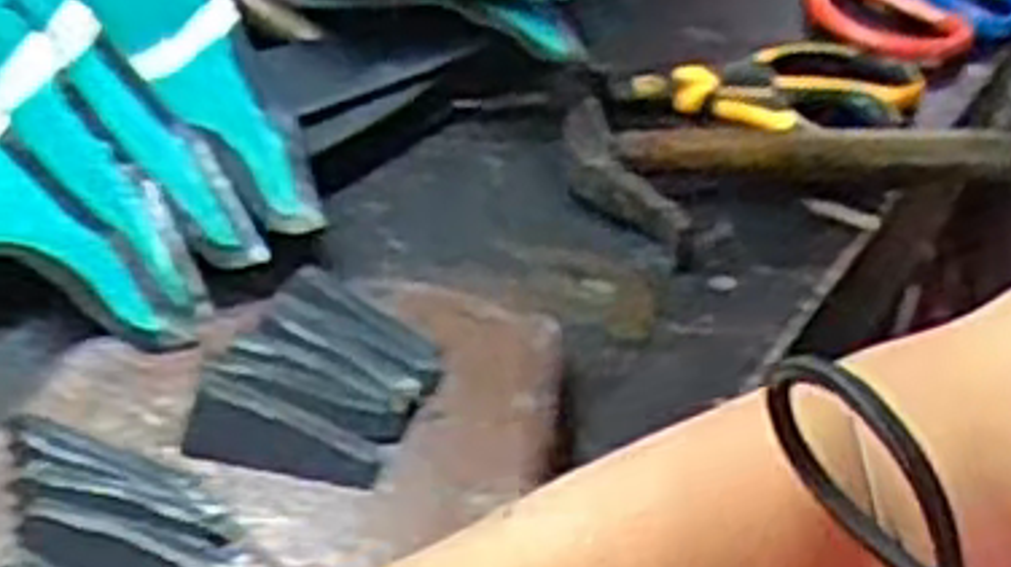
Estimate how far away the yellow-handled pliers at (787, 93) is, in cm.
68.9
